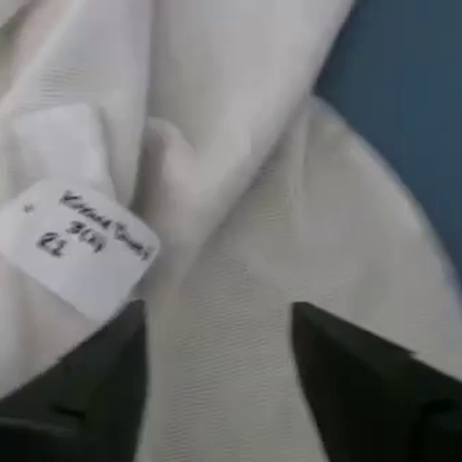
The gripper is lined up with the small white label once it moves 4.3 cm to the left and 0.9 cm up.
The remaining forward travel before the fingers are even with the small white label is 3.5 cm.
